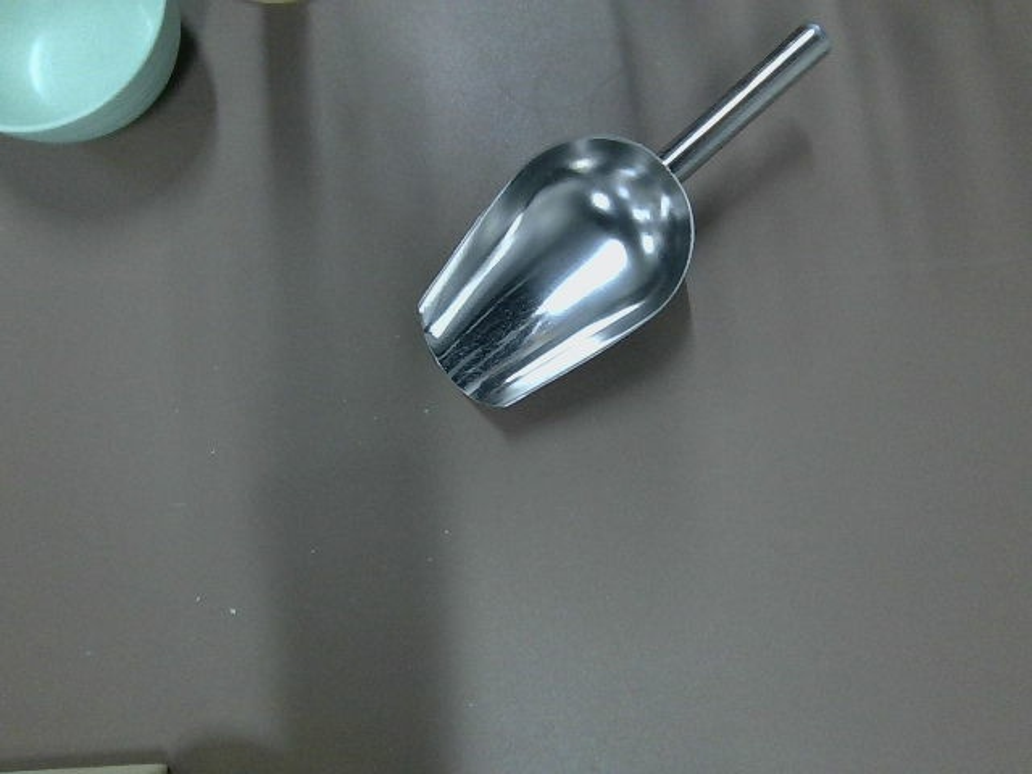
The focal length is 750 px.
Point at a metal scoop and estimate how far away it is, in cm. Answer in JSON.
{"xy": [578, 250], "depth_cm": 36.3}
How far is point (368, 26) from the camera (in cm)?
41.3
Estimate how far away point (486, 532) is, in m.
0.381
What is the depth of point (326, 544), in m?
0.385
